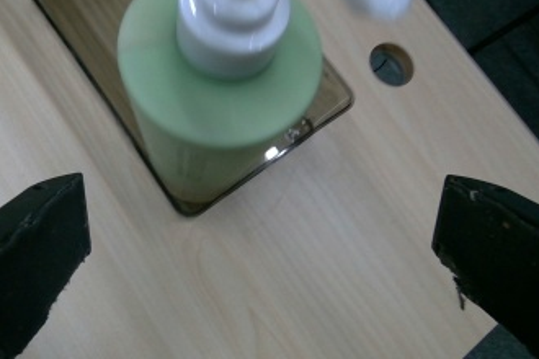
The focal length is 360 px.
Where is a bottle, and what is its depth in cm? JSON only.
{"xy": [219, 53], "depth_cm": 11.6}
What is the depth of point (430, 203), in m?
0.336
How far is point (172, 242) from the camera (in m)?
0.297
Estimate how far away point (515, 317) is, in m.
0.068
